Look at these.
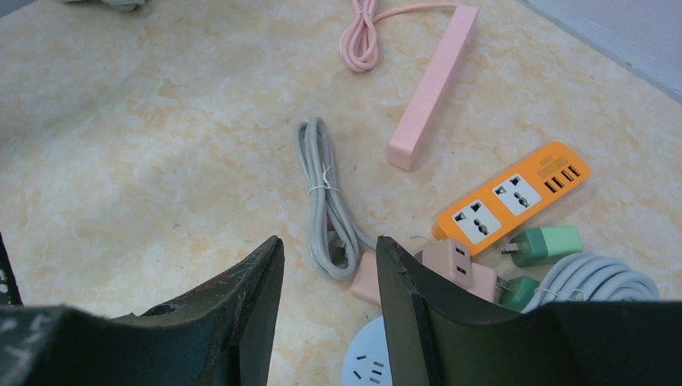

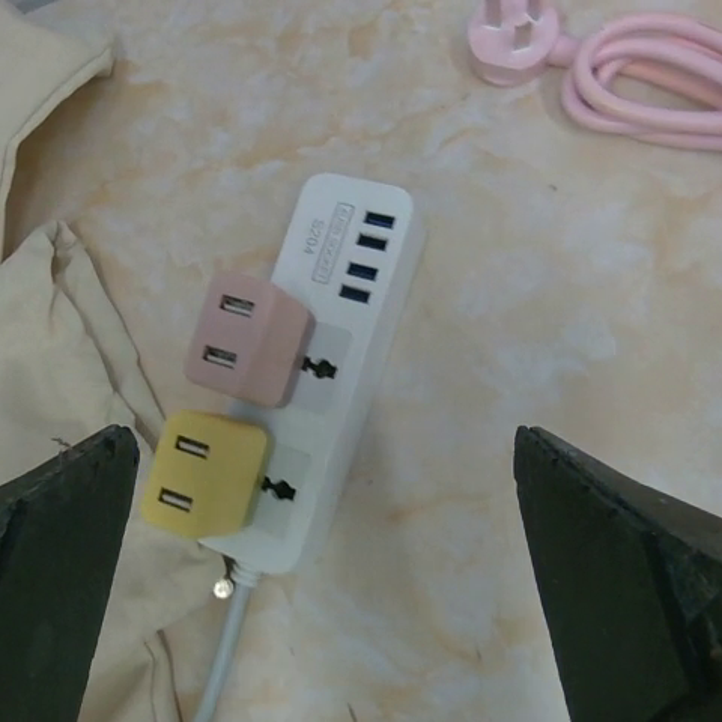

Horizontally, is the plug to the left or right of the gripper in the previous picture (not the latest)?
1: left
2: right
2
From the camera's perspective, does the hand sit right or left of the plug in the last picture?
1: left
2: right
2
